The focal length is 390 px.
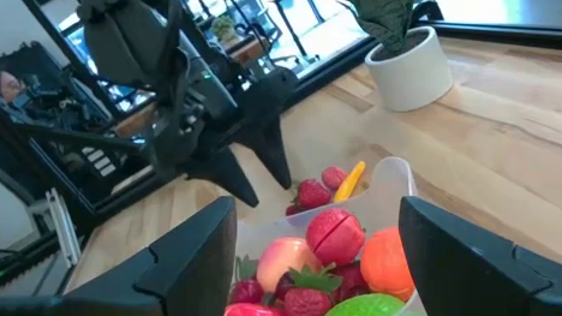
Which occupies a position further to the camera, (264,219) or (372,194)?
(264,219)

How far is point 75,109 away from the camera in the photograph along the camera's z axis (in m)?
1.968

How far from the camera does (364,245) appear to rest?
11.56 inches

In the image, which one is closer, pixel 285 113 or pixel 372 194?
pixel 372 194

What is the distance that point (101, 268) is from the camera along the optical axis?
601 millimetres

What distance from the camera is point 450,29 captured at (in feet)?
2.073

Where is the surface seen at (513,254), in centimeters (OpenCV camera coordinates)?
(4.3, 1.8, 7.1)

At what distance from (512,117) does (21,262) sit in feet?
2.903

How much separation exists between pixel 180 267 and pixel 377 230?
292 millimetres

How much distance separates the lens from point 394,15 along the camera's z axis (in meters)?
0.477

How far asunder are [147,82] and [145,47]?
0.026m

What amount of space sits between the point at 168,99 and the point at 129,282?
27.9 centimetres

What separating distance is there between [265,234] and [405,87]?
0.841 feet

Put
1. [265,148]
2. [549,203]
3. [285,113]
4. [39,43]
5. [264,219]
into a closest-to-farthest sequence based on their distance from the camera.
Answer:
[549,203] → [265,148] → [264,219] → [285,113] → [39,43]

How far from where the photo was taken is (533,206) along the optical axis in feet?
0.939

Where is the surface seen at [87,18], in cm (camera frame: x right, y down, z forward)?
(-14.4, -10.4, 29.0)

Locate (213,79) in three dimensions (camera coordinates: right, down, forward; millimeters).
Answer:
(-62, -72, 358)

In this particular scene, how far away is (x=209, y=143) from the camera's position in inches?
14.91

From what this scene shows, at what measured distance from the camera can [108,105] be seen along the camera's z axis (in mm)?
2081

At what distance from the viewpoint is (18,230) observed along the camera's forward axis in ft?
11.307

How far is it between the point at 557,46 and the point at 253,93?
368mm

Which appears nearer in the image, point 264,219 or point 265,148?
point 265,148

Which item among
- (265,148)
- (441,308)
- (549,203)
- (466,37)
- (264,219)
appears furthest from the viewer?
(466,37)
